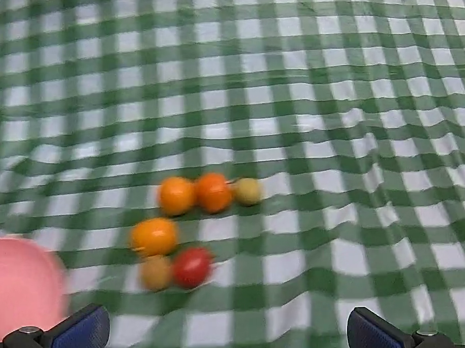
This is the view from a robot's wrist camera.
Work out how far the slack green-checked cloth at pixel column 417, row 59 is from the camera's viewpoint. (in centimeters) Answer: About 48.0 centimeters from the camera.
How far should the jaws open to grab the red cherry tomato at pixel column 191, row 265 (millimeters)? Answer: Somewhere near 30 millimeters.
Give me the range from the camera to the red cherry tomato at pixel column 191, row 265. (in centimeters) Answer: About 29.7 centimeters from the camera.
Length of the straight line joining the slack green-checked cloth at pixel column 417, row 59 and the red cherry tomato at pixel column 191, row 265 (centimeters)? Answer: About 45.1 centimeters, straight-line.
